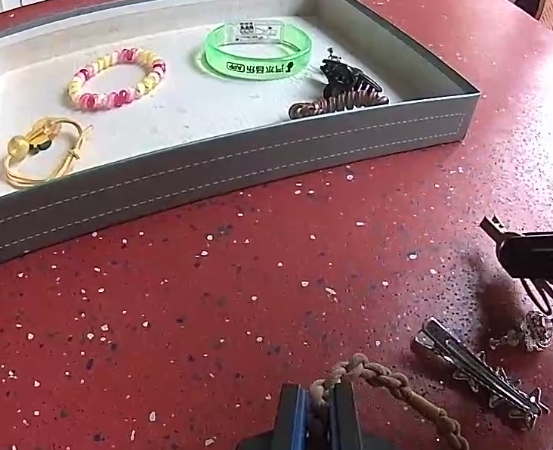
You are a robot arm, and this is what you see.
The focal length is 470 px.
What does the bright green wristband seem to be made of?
It seems to be made of translucent plastic or silicone.
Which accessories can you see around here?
A beaded bracelet, a green wristband, hair ties, a braided band and a silver hair clip.
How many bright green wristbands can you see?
Just one.
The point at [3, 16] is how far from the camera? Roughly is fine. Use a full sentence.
The z-distance from the camera to the point at [3, 16] is 413 mm.
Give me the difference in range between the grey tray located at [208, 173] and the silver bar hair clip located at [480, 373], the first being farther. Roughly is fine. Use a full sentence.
The distance from the camera to the grey tray located at [208, 173] exceeds that to the silver bar hair clip located at [480, 373] by 52 mm.
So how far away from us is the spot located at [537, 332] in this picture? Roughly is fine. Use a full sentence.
The spot located at [537, 332] sits 181 mm from the camera.
